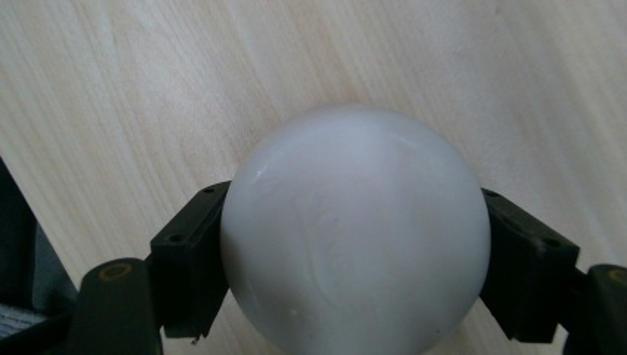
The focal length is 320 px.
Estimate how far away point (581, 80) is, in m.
0.109
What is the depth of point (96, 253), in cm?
12.9
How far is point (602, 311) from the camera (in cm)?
5.5
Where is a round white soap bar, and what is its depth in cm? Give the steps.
Location: (355, 224)
Endpoints: (222, 230), (488, 230)
Size in pixels = 488 - 222 = 266 px
True size: about 6.1 cm
Distance = focal length * true size / size in pixels = 320 * 6.1 / 266 = 7.3 cm
